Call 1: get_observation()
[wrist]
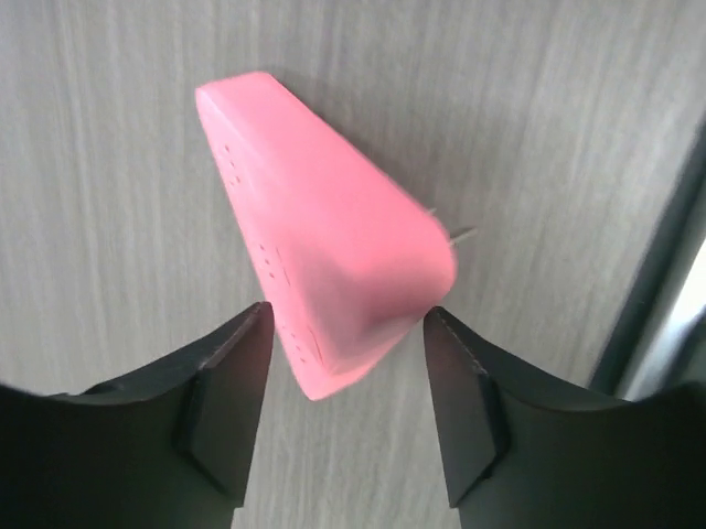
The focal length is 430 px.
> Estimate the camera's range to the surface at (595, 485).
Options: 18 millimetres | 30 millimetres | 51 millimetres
51 millimetres
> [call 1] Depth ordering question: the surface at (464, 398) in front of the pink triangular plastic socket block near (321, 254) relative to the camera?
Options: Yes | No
Yes
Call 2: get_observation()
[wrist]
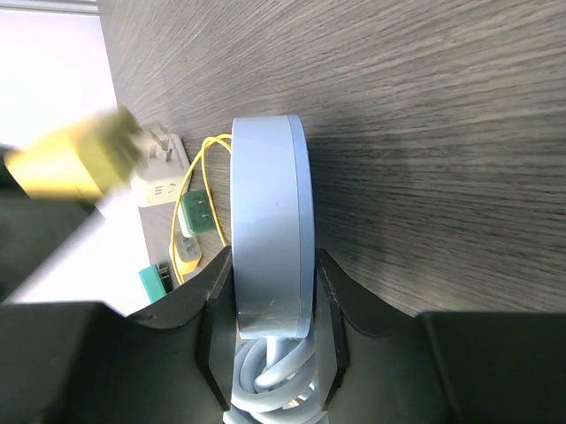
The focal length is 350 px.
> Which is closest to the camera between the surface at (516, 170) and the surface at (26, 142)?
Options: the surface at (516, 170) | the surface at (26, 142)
the surface at (516, 170)
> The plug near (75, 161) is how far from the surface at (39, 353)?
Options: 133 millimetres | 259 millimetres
133 millimetres
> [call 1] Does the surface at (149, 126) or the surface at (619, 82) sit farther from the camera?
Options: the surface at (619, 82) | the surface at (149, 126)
the surface at (149, 126)
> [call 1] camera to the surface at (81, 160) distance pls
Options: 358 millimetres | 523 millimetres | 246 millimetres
246 millimetres
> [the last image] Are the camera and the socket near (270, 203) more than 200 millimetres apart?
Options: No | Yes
No
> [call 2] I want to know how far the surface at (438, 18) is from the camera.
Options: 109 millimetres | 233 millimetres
109 millimetres
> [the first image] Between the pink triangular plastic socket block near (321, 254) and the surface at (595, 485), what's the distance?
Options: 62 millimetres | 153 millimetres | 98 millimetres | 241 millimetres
98 millimetres
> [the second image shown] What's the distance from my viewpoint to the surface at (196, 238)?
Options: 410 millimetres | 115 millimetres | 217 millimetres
410 millimetres
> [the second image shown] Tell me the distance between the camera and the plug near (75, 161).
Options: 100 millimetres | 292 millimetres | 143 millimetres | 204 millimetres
143 millimetres
